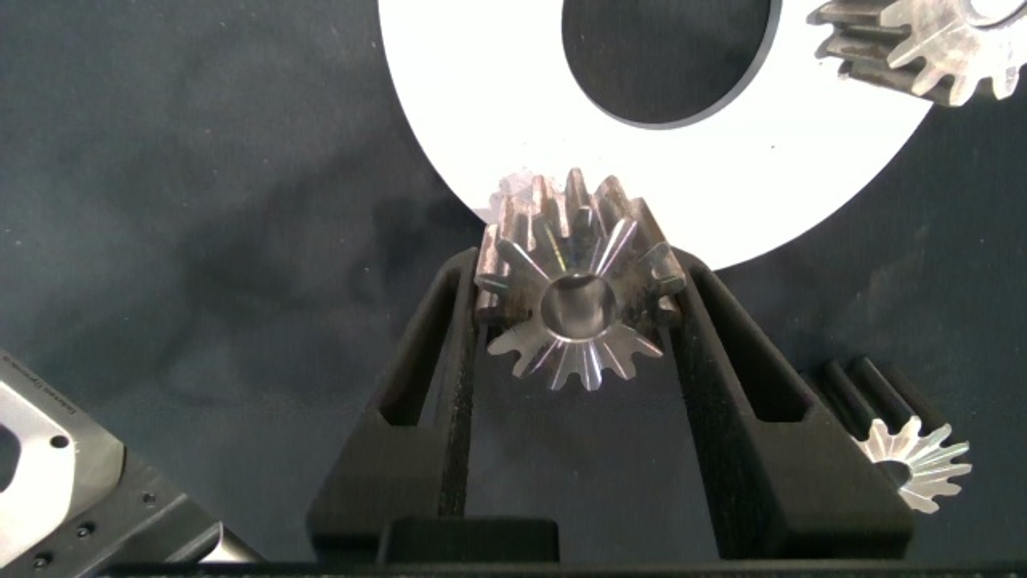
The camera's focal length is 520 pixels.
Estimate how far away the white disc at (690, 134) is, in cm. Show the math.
Physical size ≈ 12.8 cm
Endpoints: (416, 134), (910, 134)
Apparent size = 910 - 416 = 494 px
Distance from the camera = focal length * physical size / apparent size = 520 * 12.8 / 494 = 13.5 cm
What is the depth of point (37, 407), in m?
0.265
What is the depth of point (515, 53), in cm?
12.9
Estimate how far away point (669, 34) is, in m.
0.129
